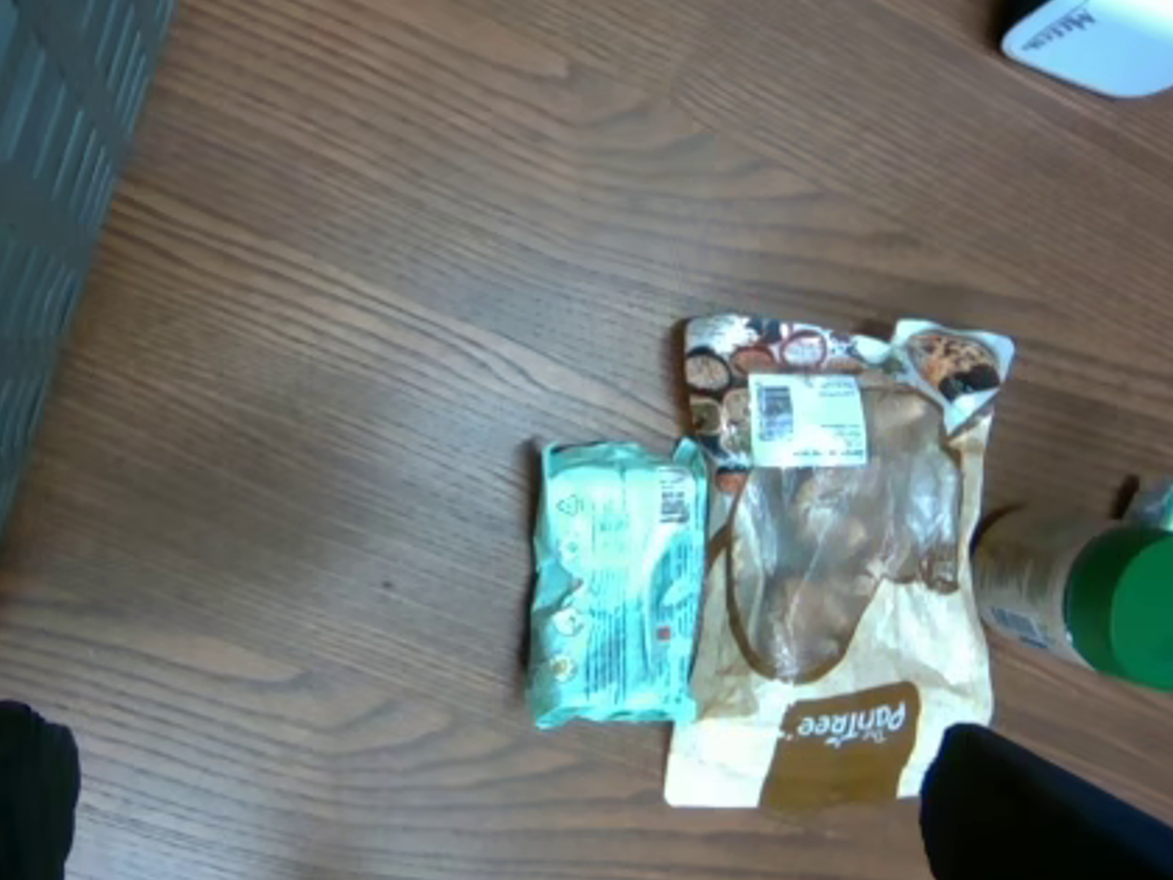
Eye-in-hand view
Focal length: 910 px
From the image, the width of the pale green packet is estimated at 69 millimeters.
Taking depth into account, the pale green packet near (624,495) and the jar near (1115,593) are 201 millimeters apart.
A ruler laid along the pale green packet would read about 114 millimeters.
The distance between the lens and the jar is 362 millimeters.
